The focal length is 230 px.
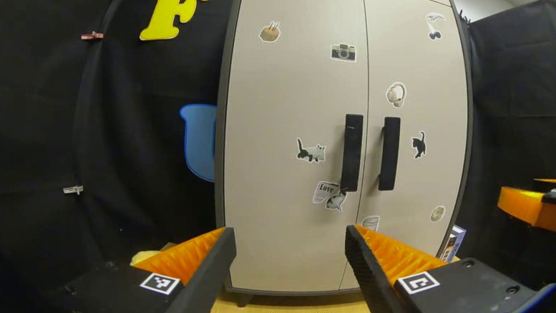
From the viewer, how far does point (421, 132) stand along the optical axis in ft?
1.266

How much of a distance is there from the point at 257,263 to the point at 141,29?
1.030 meters

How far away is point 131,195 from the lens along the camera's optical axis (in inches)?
32.01

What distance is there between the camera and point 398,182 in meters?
0.406

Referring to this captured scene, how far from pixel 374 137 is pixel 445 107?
184mm

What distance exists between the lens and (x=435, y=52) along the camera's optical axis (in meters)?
0.353

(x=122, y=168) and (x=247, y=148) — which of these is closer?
(x=247, y=148)

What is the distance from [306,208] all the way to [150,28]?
0.947 metres

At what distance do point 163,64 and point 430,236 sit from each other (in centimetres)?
105.3

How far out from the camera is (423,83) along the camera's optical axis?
0.368m

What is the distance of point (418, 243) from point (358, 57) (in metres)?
0.488

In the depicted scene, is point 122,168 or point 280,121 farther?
point 122,168

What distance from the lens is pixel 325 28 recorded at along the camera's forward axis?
0.360 meters

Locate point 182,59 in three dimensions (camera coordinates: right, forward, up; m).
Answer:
(-0.368, 0.739, 0.399)

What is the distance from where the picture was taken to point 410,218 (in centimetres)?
41.9

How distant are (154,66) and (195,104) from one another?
252 millimetres

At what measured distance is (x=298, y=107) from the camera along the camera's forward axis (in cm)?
38.9

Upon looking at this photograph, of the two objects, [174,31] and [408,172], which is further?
[174,31]

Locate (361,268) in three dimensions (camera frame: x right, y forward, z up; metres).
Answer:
(0.046, 0.112, -0.076)

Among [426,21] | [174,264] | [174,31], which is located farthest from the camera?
[174,31]

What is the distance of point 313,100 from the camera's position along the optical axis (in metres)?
0.386

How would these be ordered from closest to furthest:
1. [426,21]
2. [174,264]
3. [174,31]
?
1. [174,264]
2. [426,21]
3. [174,31]

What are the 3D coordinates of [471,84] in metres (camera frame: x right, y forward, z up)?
(0.441, 0.358, 0.165)
